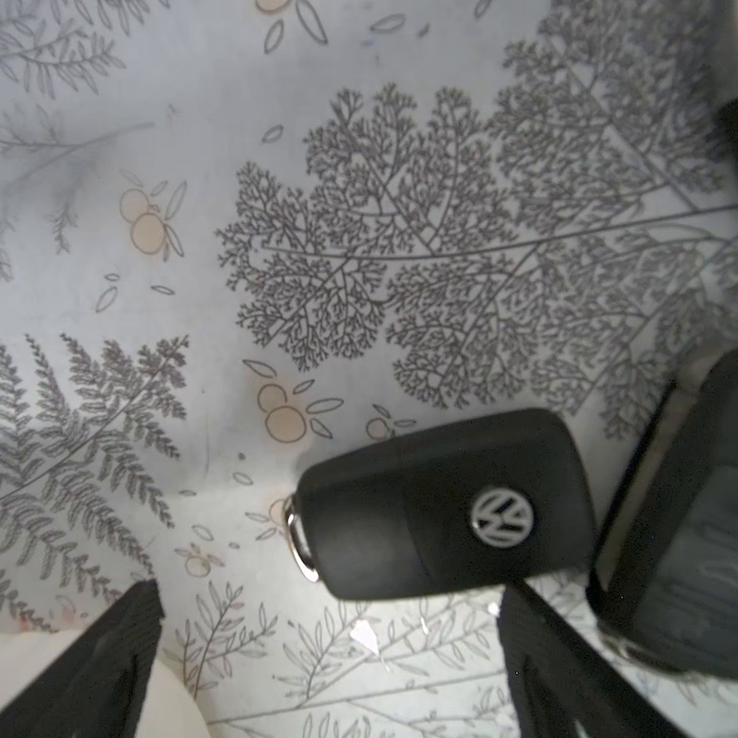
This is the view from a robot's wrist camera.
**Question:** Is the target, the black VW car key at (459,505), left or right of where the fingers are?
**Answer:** right

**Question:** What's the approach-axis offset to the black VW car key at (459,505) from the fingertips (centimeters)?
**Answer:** roughly 0.6 cm

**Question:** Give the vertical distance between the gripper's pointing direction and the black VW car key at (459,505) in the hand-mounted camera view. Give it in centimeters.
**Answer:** 2.3 cm up

